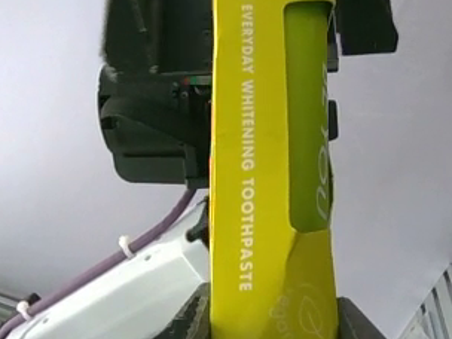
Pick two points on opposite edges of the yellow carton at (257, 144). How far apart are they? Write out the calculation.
True size ≈ 2.5 cm
Edge pixels: (213, 145), (328, 144)
Apparent size = √((328 − 213)² + (145 − 144)²) = 115 px
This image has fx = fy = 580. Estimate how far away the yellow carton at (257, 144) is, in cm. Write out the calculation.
Distance = focal length × true size / apparent size = 580 × 2.5 / 115 = 12.6 cm
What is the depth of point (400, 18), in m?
0.592
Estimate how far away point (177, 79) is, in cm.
23.5
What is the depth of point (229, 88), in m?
0.131
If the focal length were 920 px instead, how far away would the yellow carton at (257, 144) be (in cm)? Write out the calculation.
Distance = focal length × true size / apparent size = 920 × 2.5 / 115 = 20.0 cm
